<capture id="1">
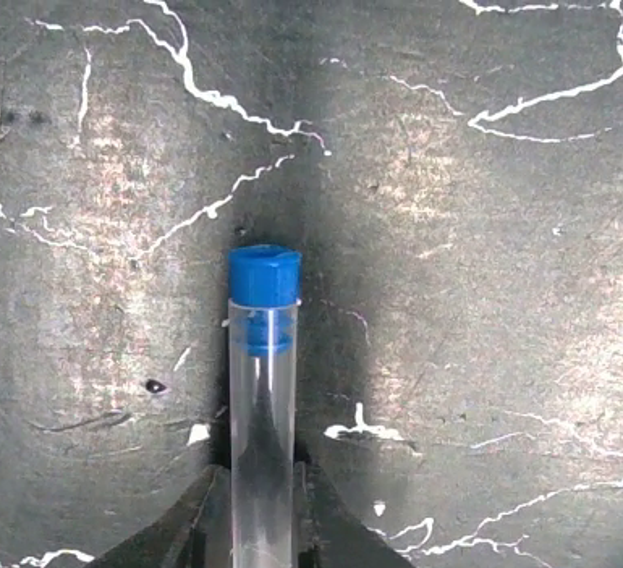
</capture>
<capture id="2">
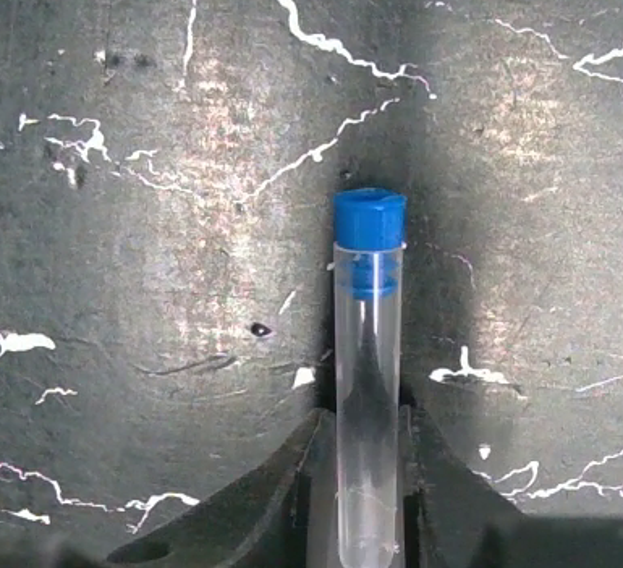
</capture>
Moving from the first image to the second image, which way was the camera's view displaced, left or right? Left.
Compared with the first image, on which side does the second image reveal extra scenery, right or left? Left.
